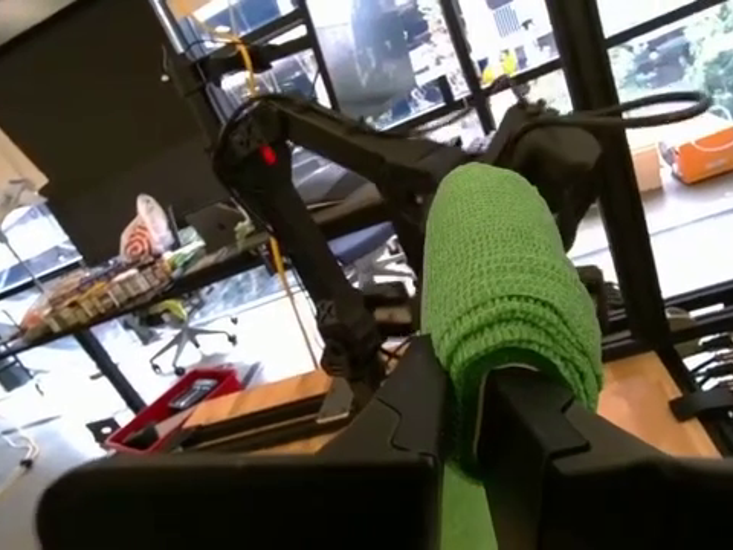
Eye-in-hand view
distance from camera to pixel [515, 150]?
0.40m
Is pixel [397, 81] less than 2.1m out from the lens? Return a boolean.
true
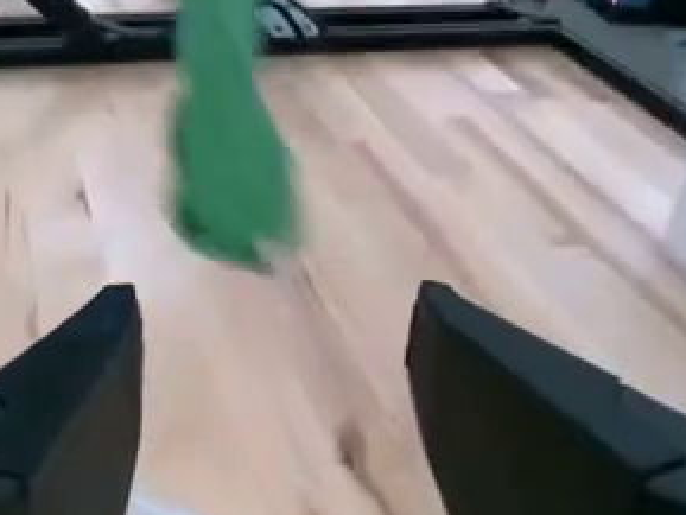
distance from camera to pixel [483, 231]?
0.57m
Is pixel [148, 1] less than 2m out from the lens? Return a boolean.
true
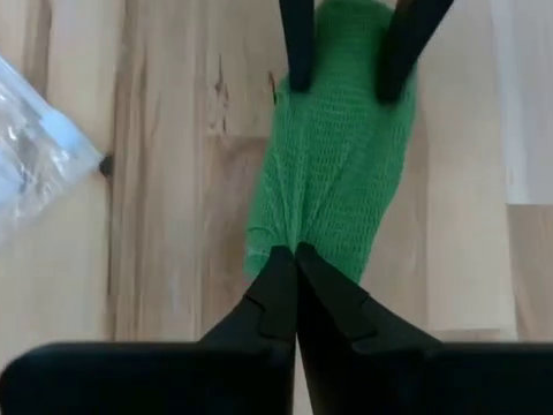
distance from camera to pixel [77, 30]?
0.14m
Is pixel [156, 187] less than 0.06m out from the lens? Return a boolean.
false
